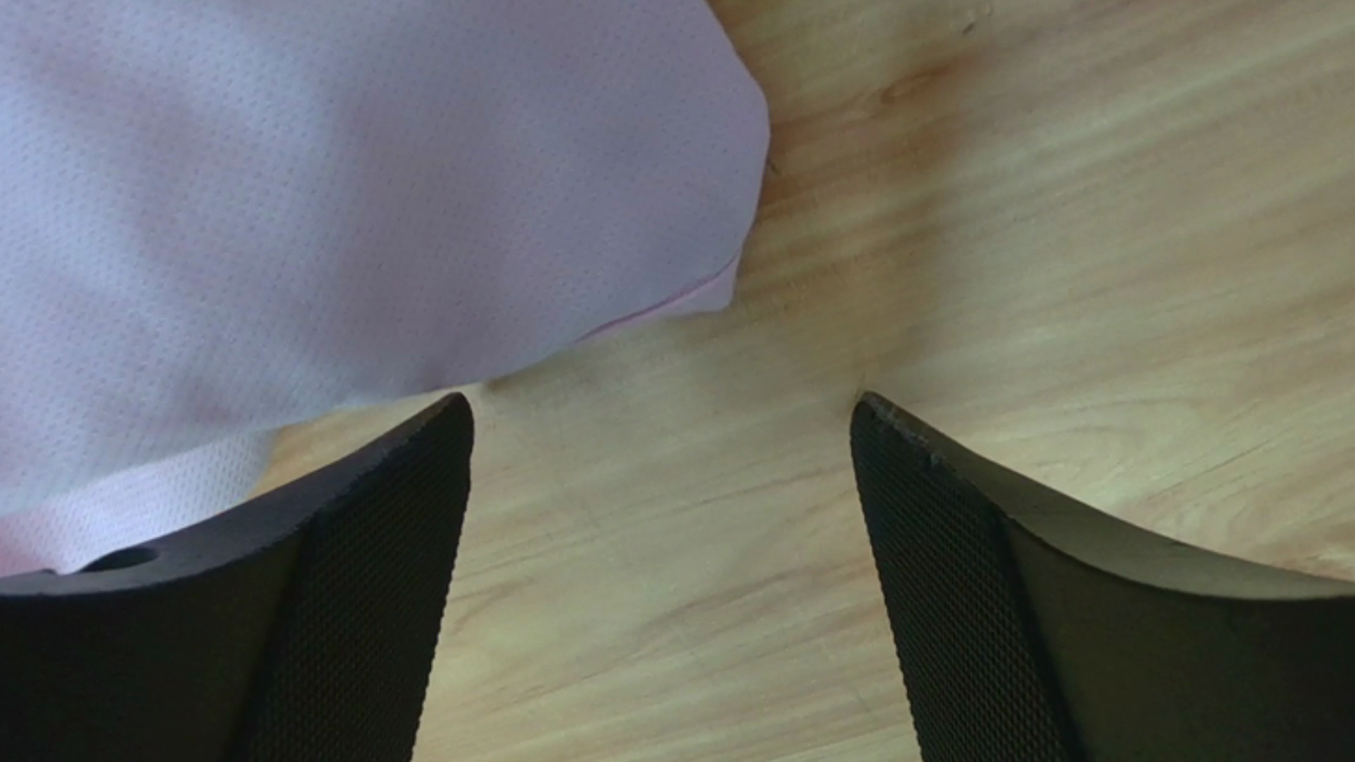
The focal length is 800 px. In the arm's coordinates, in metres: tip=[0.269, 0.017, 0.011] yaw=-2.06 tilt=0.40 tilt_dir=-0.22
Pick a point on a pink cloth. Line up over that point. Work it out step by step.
Pink cloth: pixel (331, 121)
Going straight down, the gripper lands at: (670, 385)
Gap right in the picture: about -0.039 m
Gap up in the picture: about 0.060 m
Picture right, in the arm's axes = (cos(yaw), sin(yaw)) = (cos(-2.06), sin(-2.06)) = (-0.470, -0.883)
Picture up, in the arm's axes = (-sin(yaw), cos(yaw)) = (0.883, -0.470)
Move = gap right * picture right + gap up * picture up = -0.039 * (-0.470, -0.883) + 0.060 * (0.883, -0.470) = (0.071, 0.006) m
Target = tip + move = (0.269, 0.017) + (0.071, 0.006) = (0.340, 0.023) m
Length of the move = sqrt(0.071^2 + 0.006^2) = 0.071 m
Already lined up (within 0.02 m)? 0.071 >= 0.02, so no
